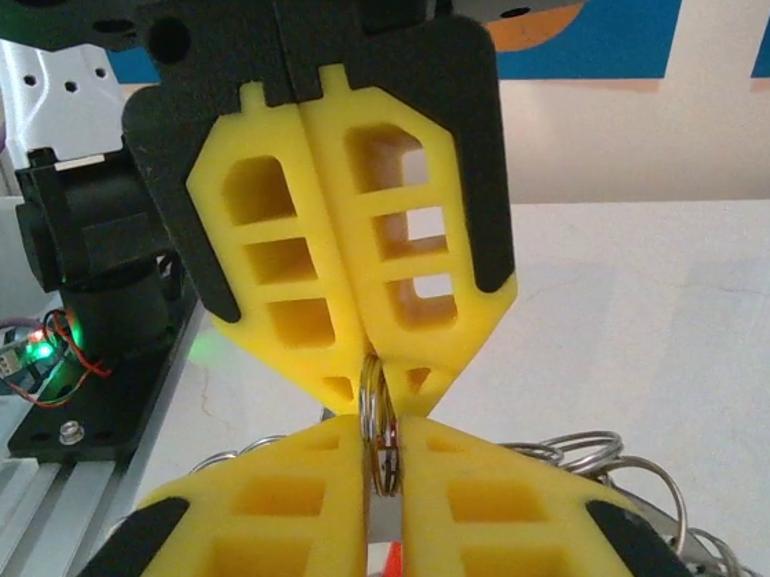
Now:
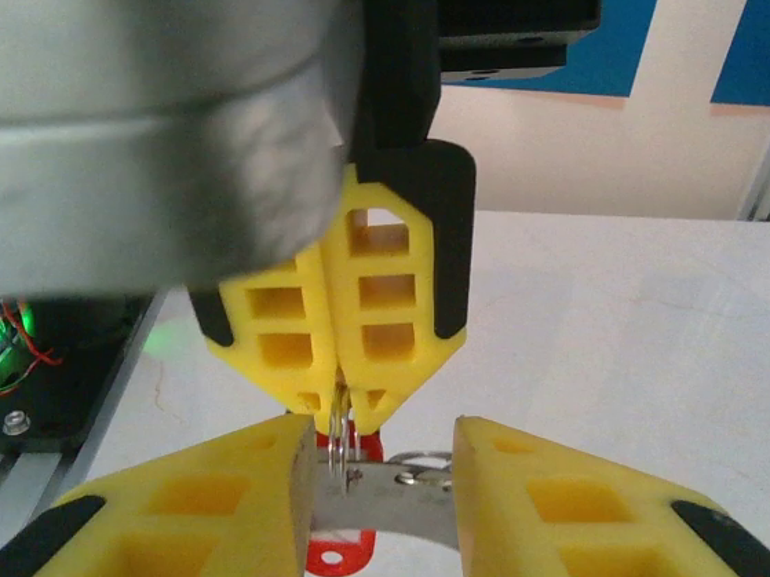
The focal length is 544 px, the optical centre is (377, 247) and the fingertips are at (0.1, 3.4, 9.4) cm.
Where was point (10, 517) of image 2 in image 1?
[71, 524]
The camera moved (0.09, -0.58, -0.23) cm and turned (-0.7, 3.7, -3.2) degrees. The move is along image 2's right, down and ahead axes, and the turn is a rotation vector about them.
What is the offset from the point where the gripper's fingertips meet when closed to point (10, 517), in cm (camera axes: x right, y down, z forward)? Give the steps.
Match in image 1: (71, 524)
Lens distortion: small
With the camera's turn undone = (71, 524) rotated by (0.7, -3.7, 3.2) degrees = (9, 508)
Shift in y = 508 − 517 = -9 px, too small to triangulate
Depth by eye ≈ 26.0 cm
Right of the camera ≈ -17.8 cm
Down from the camera ≈ 13.1 cm
From the fingertips = (right, down, depth) − fingertips = (-17.8, 13.1, 26.0) − (0.1, 3.4, 9.4) = (-17.9, 9.7, 16.6) cm
If I closed now, would that point be between the fingertips? no
